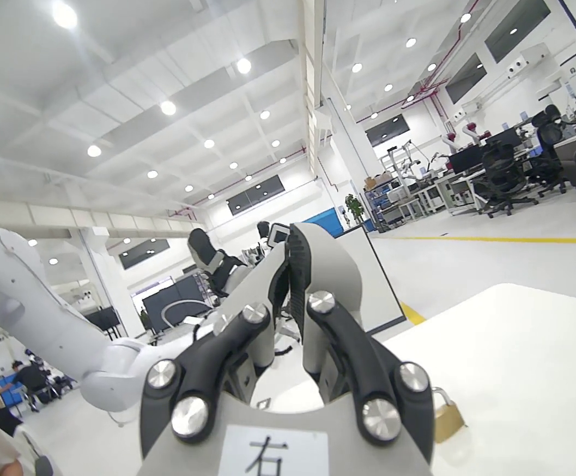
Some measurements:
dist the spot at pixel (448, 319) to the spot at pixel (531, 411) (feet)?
0.9 feet
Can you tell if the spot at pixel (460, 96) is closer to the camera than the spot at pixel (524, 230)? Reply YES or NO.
NO
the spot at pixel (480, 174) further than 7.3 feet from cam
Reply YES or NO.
YES
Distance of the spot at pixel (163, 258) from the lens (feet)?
19.1 feet
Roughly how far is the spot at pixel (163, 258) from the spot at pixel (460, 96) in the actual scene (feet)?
26.6 feet
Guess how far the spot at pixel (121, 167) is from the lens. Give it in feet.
14.3 feet
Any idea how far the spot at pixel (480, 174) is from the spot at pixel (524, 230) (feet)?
5.7 feet
